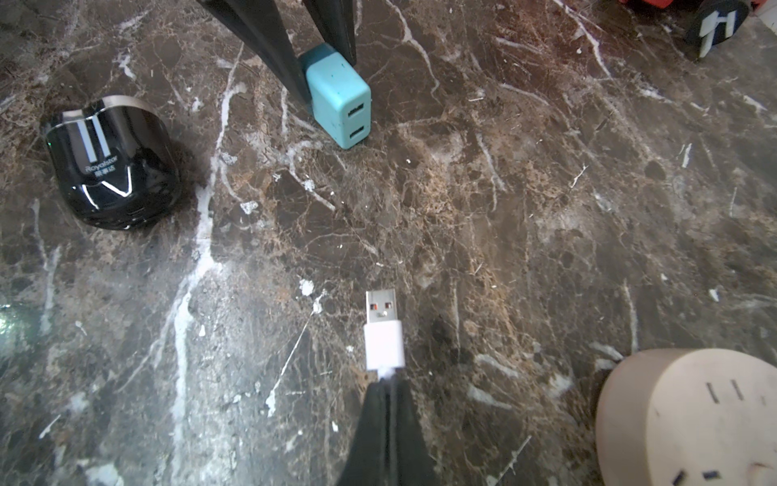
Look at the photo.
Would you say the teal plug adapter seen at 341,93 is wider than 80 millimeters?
no
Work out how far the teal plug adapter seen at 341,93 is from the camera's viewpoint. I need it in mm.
158 millimeters
